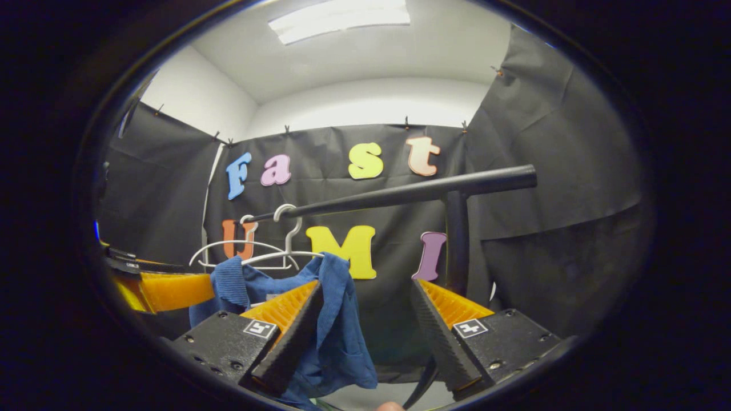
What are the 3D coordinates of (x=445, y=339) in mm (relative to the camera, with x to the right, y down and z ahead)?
(40, 74, 63)

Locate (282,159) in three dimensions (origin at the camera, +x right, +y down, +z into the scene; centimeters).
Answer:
(-51.5, -35.2, 100.0)

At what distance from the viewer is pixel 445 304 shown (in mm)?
104

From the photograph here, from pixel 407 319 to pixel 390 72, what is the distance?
311.2 cm

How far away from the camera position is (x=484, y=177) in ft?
0.386

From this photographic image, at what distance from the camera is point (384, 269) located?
2.667 ft

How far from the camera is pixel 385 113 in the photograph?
174.1 centimetres

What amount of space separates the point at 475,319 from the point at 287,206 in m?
0.315

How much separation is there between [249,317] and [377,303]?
83.3cm

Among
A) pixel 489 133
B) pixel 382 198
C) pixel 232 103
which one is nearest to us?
pixel 382 198

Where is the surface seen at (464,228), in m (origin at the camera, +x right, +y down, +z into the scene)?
(0.075, 0.016, 0.125)

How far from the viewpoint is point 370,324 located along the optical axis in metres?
0.742

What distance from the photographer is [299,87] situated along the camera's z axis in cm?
213.6

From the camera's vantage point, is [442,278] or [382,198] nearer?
[382,198]

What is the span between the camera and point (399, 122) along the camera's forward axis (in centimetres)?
112.2

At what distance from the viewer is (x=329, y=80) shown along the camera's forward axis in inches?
81.63

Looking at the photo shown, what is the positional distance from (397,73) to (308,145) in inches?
85.03

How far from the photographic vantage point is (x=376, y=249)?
84.1 cm

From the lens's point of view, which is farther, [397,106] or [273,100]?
[273,100]

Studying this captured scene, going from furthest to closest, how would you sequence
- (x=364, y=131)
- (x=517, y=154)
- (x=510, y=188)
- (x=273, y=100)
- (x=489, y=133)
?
(x=273, y=100) → (x=364, y=131) → (x=489, y=133) → (x=517, y=154) → (x=510, y=188)

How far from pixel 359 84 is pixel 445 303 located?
283.0cm

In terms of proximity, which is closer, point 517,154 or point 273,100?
point 517,154

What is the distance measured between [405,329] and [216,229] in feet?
4.194
